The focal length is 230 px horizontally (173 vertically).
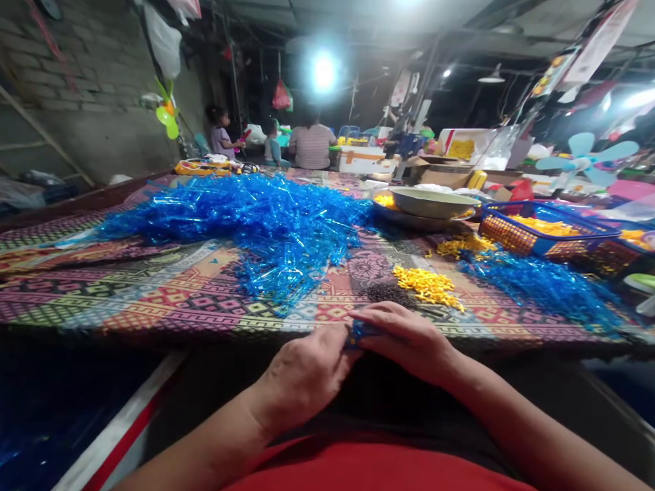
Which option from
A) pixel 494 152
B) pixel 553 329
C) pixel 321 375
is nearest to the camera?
pixel 321 375

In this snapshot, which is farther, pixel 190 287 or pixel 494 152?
pixel 494 152

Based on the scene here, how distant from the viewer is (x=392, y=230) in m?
0.71

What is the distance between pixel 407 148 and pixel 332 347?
122.1cm

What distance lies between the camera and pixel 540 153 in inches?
109.72

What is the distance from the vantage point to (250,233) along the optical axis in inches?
23.71

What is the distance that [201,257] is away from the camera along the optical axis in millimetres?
517

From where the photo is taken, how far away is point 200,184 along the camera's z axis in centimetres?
61.4

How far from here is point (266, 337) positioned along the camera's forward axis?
0.34 meters

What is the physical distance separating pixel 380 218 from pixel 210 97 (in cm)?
583.2

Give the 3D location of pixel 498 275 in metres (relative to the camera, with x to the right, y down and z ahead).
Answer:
(0.394, 0.091, 0.529)

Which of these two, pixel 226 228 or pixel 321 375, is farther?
pixel 226 228

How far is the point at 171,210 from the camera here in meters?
0.59

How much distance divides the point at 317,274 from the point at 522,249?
1.849ft

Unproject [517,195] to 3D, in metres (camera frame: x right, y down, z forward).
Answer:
(0.700, -0.244, 0.849)

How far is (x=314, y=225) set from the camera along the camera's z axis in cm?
63.6

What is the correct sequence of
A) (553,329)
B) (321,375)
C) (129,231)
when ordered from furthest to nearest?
(129,231) > (553,329) > (321,375)

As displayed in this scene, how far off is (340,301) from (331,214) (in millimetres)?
383

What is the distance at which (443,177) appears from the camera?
1236 mm

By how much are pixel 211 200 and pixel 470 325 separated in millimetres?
676

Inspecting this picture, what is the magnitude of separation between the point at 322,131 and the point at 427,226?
6.172 ft

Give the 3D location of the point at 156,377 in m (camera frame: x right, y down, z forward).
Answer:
(-0.286, 0.294, 0.377)
